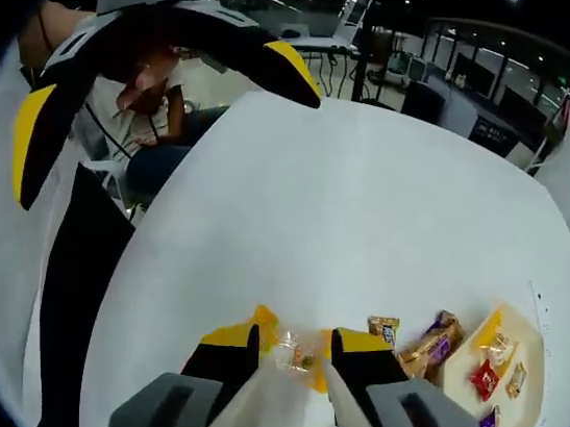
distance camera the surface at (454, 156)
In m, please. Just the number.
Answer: 0.361
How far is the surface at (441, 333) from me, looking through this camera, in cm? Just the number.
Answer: 13.3
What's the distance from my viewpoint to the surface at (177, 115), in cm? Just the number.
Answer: 74.4
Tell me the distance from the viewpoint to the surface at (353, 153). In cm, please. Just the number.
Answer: 32.1
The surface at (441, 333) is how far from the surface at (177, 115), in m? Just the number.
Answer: 0.971
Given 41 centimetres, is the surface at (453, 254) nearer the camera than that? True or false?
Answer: true
